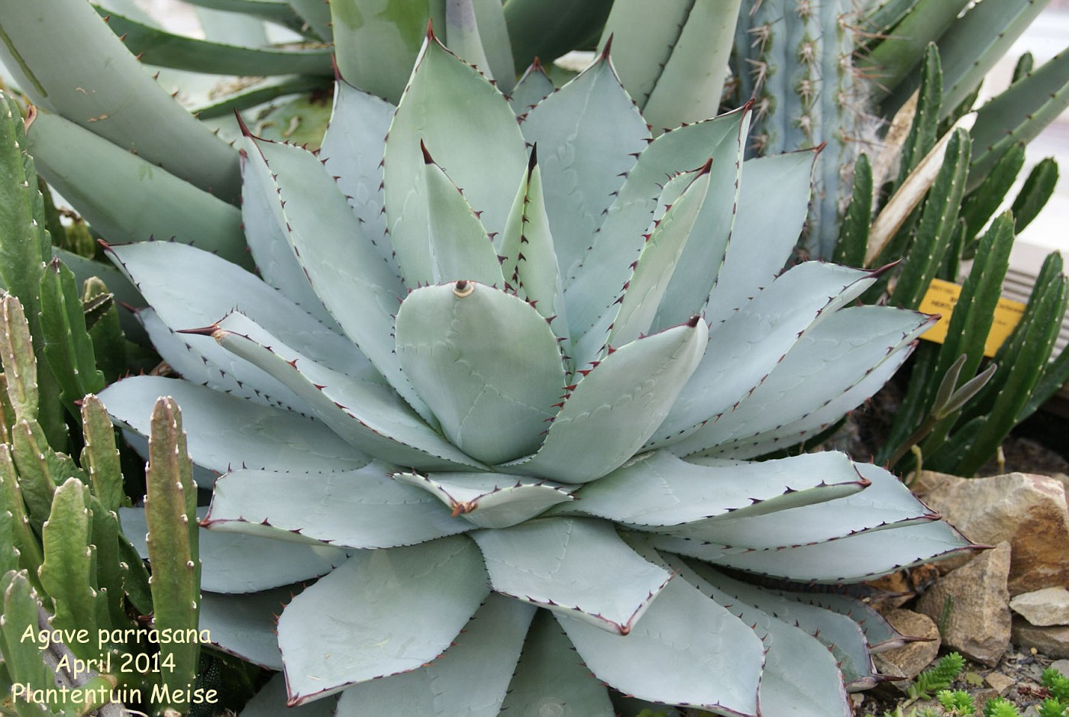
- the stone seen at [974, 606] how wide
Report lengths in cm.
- 6.8 cm
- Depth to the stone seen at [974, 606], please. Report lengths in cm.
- 97.8 cm
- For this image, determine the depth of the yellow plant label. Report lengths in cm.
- 117.8 cm
